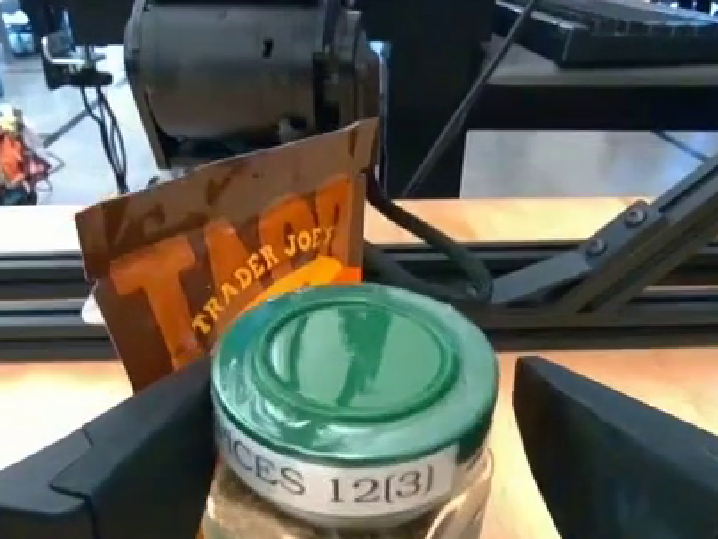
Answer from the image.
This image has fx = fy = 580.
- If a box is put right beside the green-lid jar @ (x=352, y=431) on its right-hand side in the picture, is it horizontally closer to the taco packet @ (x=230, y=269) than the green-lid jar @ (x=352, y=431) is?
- no
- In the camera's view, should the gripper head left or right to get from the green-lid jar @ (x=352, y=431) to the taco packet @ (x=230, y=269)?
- left
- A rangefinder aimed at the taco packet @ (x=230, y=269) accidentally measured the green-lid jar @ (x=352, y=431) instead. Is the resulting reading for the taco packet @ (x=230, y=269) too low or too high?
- too low
